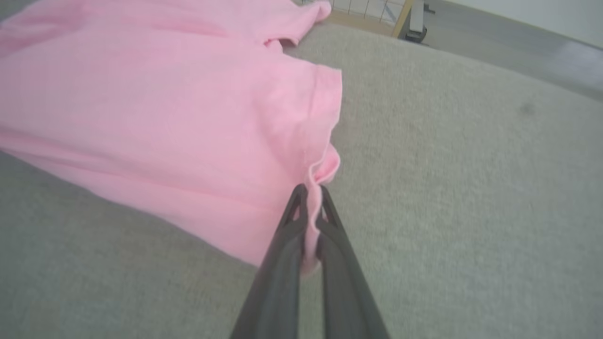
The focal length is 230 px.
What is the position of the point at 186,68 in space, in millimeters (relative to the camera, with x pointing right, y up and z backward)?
(-94, 82, -187)

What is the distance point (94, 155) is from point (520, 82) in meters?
0.39

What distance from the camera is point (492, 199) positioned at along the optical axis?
0.577 feet

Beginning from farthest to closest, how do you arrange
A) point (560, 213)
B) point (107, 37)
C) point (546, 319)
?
1. point (107, 37)
2. point (560, 213)
3. point (546, 319)

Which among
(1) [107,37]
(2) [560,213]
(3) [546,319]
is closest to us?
(3) [546,319]

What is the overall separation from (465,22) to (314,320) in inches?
39.06

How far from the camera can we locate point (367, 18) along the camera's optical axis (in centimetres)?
67.6

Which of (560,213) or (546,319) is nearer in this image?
(546,319)

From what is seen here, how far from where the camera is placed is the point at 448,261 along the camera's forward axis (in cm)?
15.7

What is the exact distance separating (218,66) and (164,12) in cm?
9.2

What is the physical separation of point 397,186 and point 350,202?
3.9 cm

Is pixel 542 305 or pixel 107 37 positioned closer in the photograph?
pixel 542 305

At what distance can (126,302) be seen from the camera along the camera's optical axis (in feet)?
0.46

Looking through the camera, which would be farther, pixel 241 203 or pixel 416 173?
pixel 416 173

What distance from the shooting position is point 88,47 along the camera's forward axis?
0.19m

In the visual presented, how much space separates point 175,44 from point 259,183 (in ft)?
0.49

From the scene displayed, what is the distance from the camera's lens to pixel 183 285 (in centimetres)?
14.6

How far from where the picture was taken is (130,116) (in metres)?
0.17

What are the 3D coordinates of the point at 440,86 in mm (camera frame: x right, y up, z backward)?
(134, 81, -223)

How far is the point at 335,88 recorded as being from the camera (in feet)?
0.58

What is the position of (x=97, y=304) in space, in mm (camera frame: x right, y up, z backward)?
(-129, -85, -140)

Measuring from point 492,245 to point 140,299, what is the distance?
0.785 feet

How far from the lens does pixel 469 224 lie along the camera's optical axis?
16.7 cm
